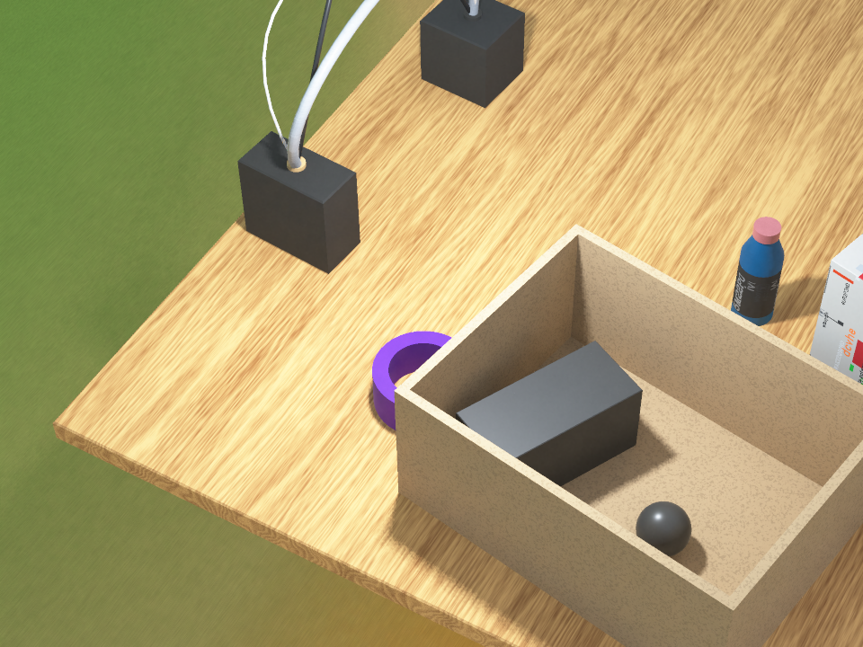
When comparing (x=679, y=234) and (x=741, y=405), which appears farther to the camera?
(x=679, y=234)

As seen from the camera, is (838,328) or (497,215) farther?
(497,215)

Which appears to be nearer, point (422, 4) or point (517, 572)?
point (517, 572)

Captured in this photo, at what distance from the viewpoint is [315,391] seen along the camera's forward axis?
198.5cm

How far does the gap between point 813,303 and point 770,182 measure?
202 millimetres

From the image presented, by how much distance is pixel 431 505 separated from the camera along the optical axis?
186.0 cm

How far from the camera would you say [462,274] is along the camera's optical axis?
2.10 meters

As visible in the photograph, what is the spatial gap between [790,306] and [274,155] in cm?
62.3

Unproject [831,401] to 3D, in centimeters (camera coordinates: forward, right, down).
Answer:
(179.2, 40.3, 7.8)

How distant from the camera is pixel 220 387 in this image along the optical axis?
1.99 m

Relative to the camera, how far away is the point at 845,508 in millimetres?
1754

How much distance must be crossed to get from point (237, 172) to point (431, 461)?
56.41 inches

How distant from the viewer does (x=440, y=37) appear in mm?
2255

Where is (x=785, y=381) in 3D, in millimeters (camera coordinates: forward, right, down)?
(1822, 362, 59)

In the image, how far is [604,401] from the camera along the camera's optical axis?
184.5cm

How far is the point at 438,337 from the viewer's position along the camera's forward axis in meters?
1.97

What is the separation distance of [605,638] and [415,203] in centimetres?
64.5

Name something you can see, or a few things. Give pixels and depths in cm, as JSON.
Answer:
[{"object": "box", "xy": [563, 415], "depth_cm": 183.3}, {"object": "bottle", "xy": [759, 272], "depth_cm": 197.4}]
